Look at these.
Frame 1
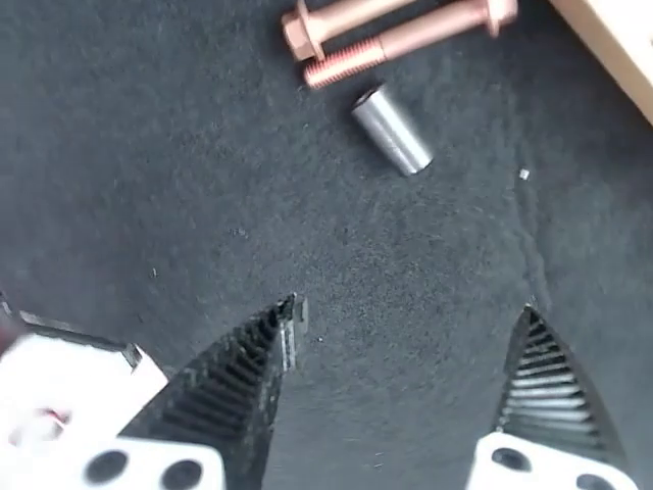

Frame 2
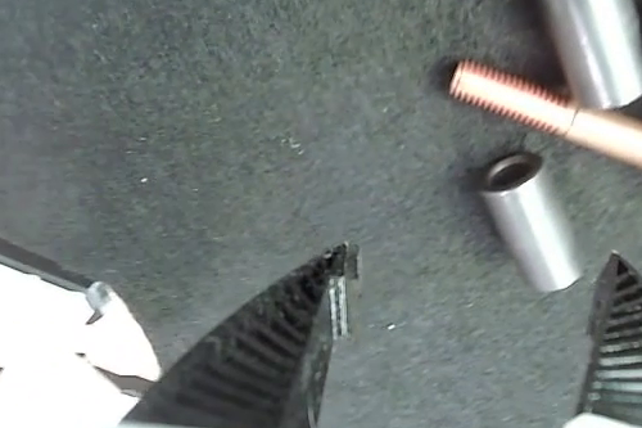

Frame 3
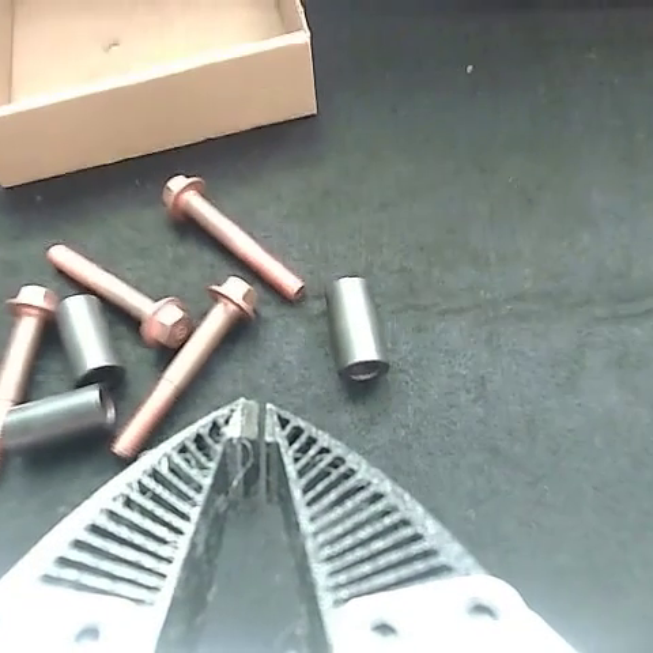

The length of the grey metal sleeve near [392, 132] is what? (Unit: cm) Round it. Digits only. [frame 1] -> 4
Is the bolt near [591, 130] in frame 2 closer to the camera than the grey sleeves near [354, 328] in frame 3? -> Yes
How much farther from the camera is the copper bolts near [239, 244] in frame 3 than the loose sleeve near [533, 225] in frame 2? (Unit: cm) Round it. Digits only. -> 9
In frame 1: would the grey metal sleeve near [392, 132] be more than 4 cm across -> No
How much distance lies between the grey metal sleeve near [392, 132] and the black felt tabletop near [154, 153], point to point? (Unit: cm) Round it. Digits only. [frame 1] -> 10
